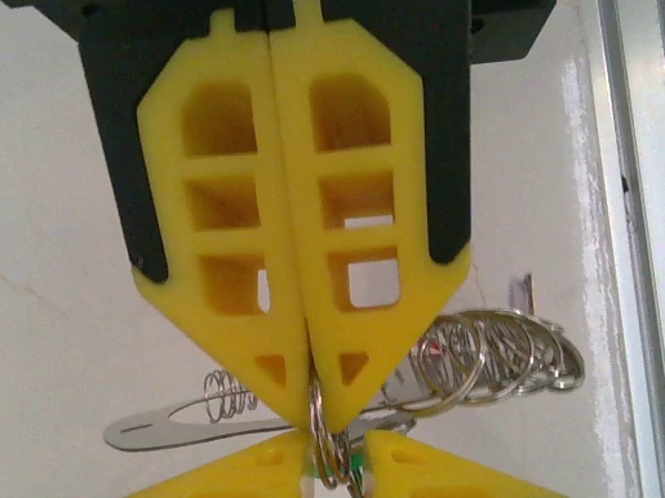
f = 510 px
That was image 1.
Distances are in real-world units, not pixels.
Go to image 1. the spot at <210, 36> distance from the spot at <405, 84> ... 27 millimetres
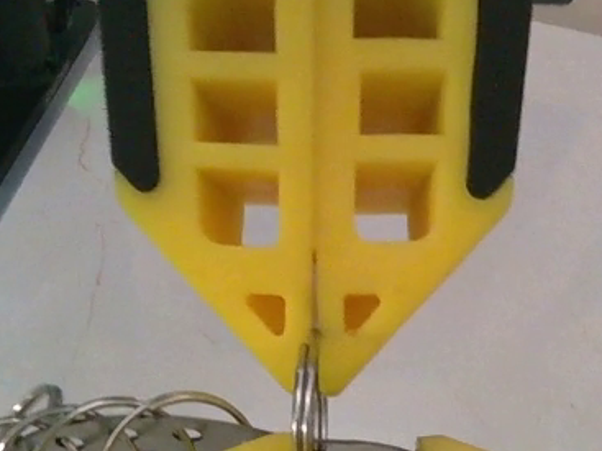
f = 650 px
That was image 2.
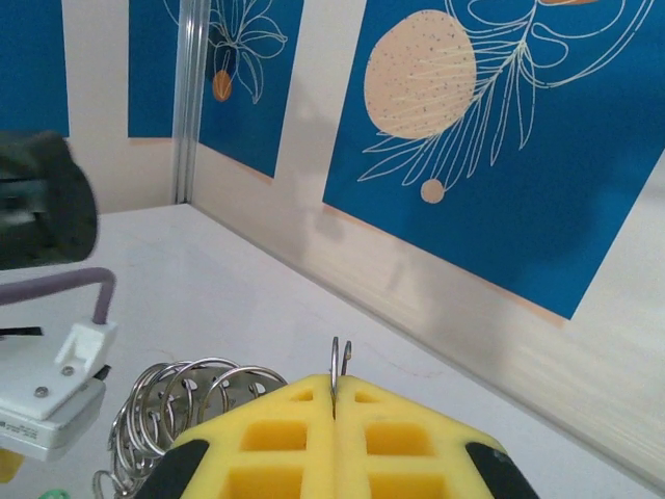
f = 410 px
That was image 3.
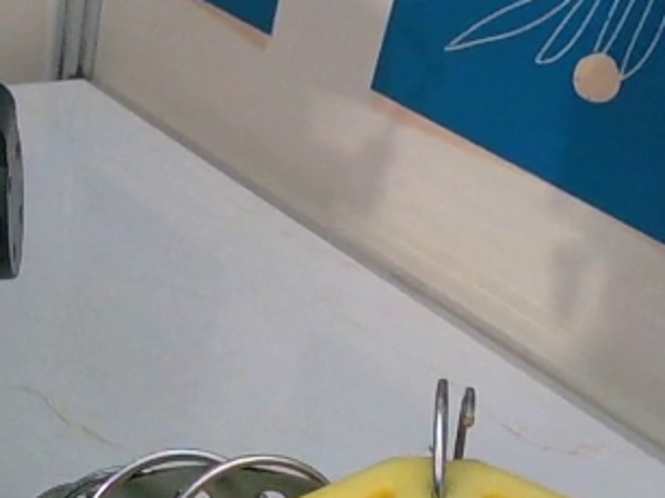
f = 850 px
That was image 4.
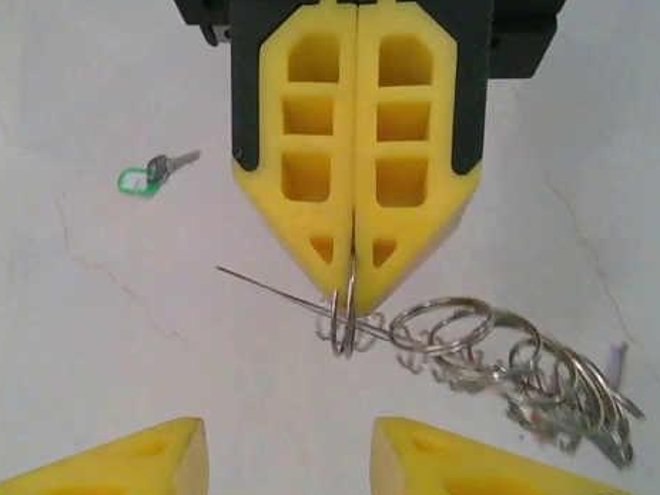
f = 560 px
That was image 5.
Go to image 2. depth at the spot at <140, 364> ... 276 millimetres
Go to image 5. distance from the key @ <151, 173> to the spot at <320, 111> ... 360 millimetres
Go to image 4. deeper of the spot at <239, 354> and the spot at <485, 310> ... The spot at <485, 310>
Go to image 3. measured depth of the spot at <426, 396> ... 512 millimetres
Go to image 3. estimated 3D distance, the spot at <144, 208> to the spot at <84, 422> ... 773 millimetres
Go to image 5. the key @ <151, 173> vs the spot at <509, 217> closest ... The spot at <509, 217>
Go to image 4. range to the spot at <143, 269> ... 643 millimetres
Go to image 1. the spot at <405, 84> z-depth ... 67 millimetres
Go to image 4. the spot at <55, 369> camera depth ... 531 millimetres
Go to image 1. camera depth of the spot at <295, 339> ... 78 millimetres
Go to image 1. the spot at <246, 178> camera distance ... 73 millimetres
